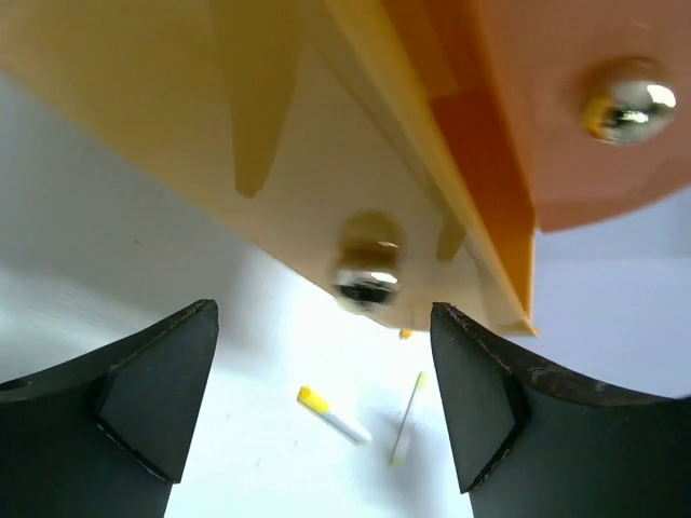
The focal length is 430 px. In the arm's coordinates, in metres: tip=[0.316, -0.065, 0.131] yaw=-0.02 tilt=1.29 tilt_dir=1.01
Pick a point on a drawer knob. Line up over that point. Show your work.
Drawer knob: at (632, 99)
Spot straight below the gripper: (322, 310)
Gap right in the image ≈ 0.009 m
Gap up in the image ≈ 0.058 m
Image right, in the arm's axes = (cos(yaw), sin(yaw)) = (cos(-0.02), sin(-0.02)) = (1.000, -0.020)
Image up, in the arm's axes = (-sin(yaw), cos(yaw)) = (0.020, 1.000)
Move = gap right · image right + gap up · image up = 0.009 · (1.000, -0.020) + 0.058 · (0.020, 1.000) = (0.010, 0.058) m
Target = tip + move = (0.316, -0.065) + (0.010, 0.058) = (0.326, -0.007) m
Distance to move = √(0.010² + 0.058²) = 0.059 m
Lined up before the move (within 0.02 m)? 0.059 ≥ 0.02, so no
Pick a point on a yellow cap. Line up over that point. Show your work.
Yellow cap: at (308, 396)
Spot straight below the gripper: (322, 310)
Gap right in the image ≈ 0.155 m (measured in the arm's xy plane; from this camera angle, the point appears left of the landing spot)
Gap up in the image ≈ -0.073 m
Image right, in the arm's axes = (cos(yaw), sin(yaw)) = (cos(-0.02), sin(-0.02)) = (1.000, -0.020)
Image up, in the arm's axes = (-sin(yaw), cos(yaw)) = (0.020, 1.000)
Move = gap right · image right + gap up · image up = 0.155 · (1.000, -0.020) + (-0.073) · (0.020, 1.000) = (0.154, -0.076) m
Target = tip + move = (0.316, -0.065) + (0.154, -0.076) = (0.470, -0.141) m
Distance to move = √(0.154² + (-0.076)²) = 0.172 m
Lined up before the move (within 0.02 m)? 0.172 ≥ 0.02, so no
